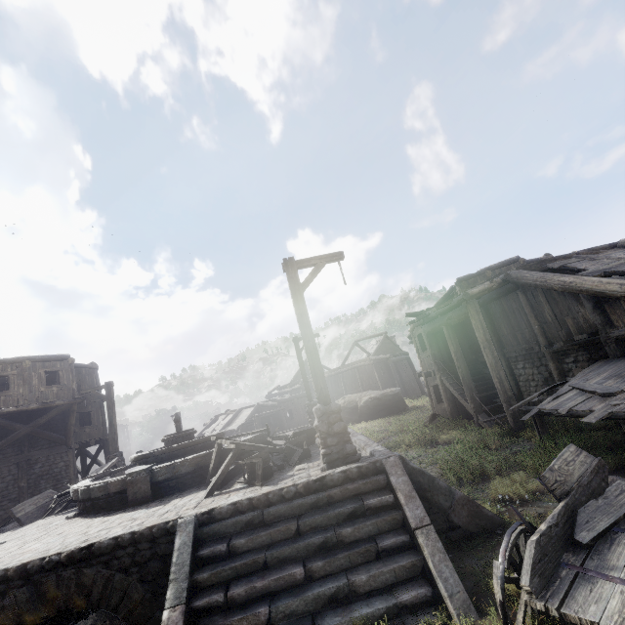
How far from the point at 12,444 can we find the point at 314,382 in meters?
22.7

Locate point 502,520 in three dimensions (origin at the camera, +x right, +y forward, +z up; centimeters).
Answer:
(338, 555, -369)

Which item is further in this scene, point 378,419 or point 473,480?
point 378,419

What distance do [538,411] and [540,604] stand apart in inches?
252

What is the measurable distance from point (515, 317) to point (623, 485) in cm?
973

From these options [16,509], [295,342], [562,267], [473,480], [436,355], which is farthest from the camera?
[295,342]

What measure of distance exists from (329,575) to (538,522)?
141 inches

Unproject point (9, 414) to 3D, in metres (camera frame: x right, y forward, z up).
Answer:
(-17.86, 18.41, -6.01)

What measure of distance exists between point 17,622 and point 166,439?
19.2ft

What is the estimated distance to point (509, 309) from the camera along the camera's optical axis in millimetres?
13016

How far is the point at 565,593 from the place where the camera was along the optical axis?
305 cm

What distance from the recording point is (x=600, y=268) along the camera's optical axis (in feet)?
34.6

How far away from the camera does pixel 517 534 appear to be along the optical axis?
3.66 meters

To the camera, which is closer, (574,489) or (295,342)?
(574,489)

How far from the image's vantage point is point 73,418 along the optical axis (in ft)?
67.2

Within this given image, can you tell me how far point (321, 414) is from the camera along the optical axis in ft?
21.4

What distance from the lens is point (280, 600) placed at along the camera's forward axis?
4316mm

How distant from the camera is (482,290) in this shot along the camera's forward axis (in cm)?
1216

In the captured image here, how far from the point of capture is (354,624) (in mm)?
3992

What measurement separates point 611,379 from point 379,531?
7200 millimetres

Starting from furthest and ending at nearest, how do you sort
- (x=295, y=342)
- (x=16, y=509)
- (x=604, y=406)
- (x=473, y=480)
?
(x=295, y=342)
(x=16, y=509)
(x=473, y=480)
(x=604, y=406)

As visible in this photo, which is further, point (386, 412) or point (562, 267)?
point (386, 412)

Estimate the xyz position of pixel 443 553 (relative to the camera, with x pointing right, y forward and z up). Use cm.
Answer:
(183, 436, -336)
